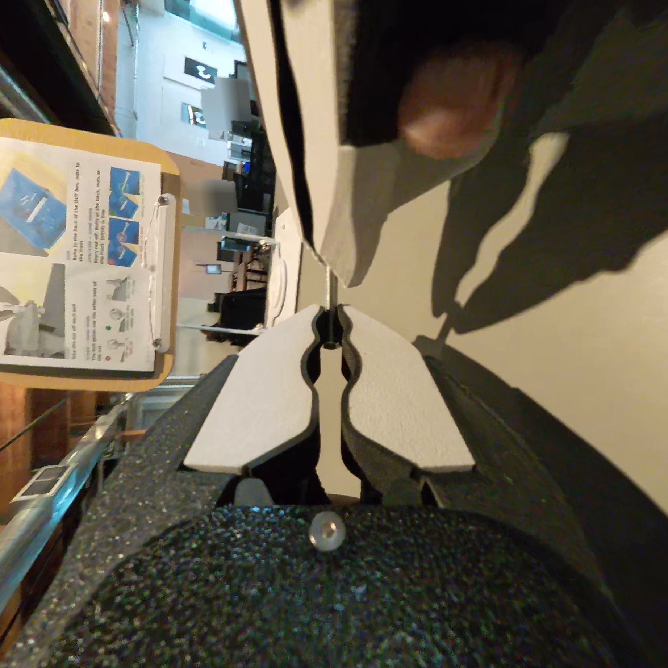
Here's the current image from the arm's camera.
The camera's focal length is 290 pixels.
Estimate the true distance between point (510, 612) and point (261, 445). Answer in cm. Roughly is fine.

5 centimetres

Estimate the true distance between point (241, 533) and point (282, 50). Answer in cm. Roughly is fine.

11 centimetres

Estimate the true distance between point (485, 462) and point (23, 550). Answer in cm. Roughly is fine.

436 centimetres

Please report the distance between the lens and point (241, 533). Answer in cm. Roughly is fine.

5 centimetres

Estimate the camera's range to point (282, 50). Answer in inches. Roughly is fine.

3 inches

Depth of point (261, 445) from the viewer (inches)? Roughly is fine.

3 inches

